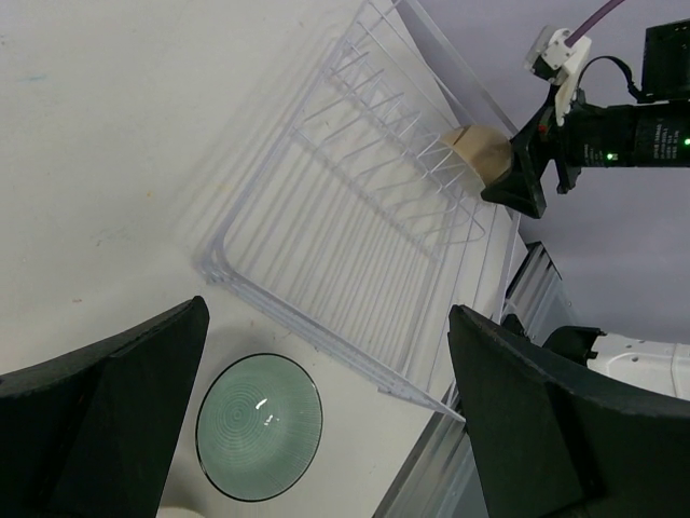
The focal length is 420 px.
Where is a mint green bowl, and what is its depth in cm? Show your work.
Location: (260, 421)
Edges: (196, 427), (321, 427)
Apparent size = 321 - 196 = 125 px
True size ≈ 10.7 cm
Depth = focal length * true size / apparent size = 420 * 10.7 / 125 = 36.0 cm
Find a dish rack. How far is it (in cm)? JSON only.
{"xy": [343, 237], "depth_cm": 49.7}
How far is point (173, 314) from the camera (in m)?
0.13
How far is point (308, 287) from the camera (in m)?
0.46
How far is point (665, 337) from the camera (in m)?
0.77
